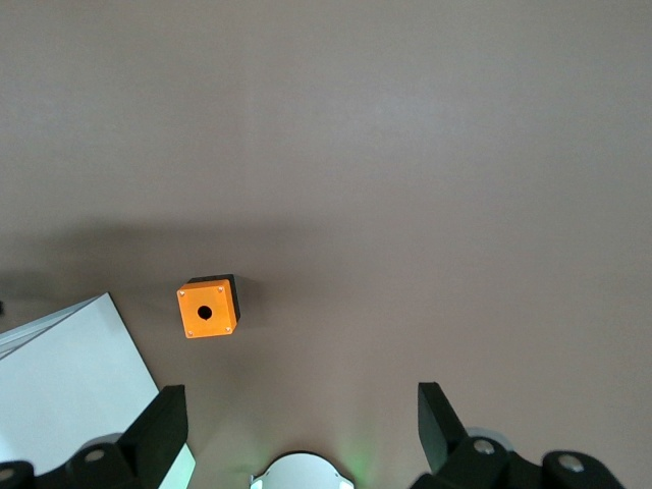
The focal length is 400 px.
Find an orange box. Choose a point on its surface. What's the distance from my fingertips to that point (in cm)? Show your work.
Where the fingertips would meet: pixel (302, 389), depth ≈ 16.4 cm
Orange box: pixel (209, 308), depth ≈ 58.4 cm
Forward = object depth − fingertip depth = 58.4 − 16.4 = 42.0 cm
Right of the fingertips ≈ -16.6 cm
Down from the fingertips ≈ 3.2 cm
Distance = √(forward² + right² + down²) = √(42.0² + (-16.6)² + 3.2²) = 45.3 cm
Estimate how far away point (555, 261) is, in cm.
63.5
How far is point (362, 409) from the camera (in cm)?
69.6
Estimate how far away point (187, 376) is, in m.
0.681
